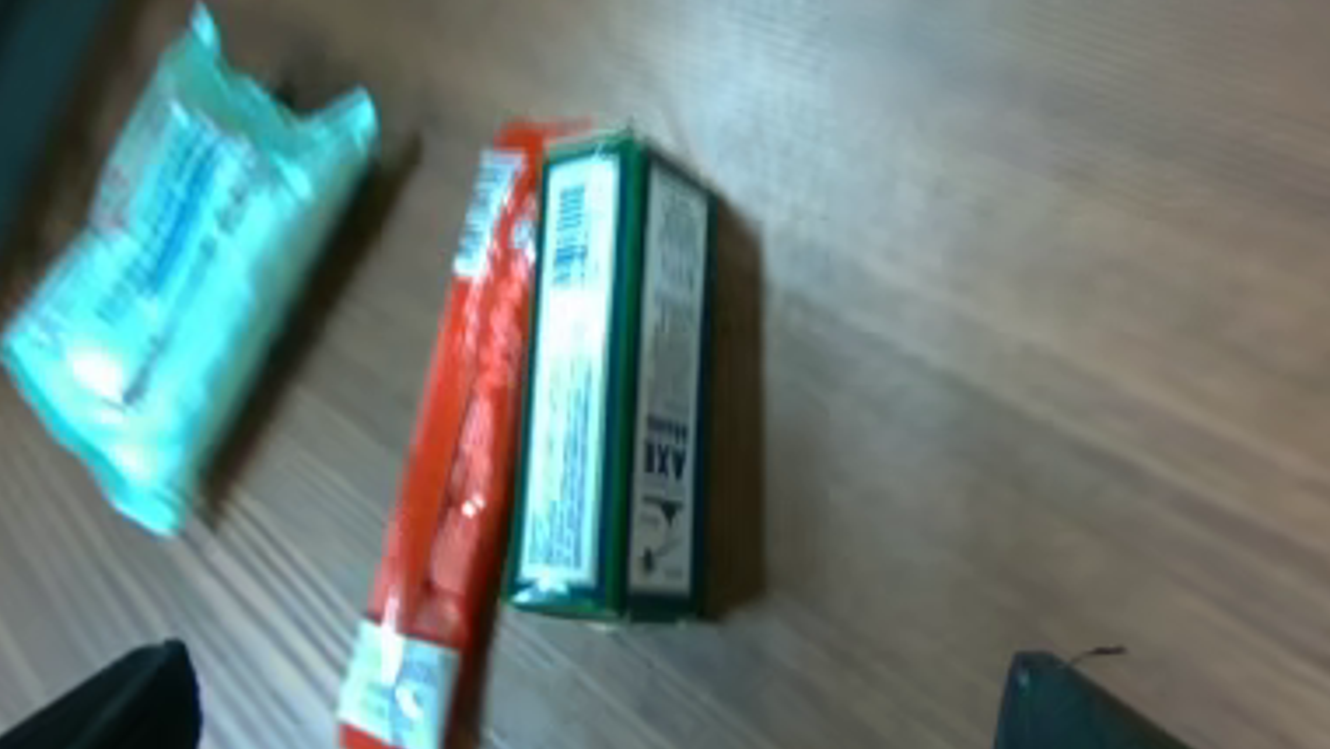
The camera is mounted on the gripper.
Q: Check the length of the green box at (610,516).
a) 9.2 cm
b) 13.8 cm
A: a
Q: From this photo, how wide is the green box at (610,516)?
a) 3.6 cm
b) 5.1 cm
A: a
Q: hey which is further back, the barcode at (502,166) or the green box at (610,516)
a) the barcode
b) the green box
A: a
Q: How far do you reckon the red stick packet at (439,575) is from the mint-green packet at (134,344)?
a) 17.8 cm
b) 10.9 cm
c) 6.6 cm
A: b
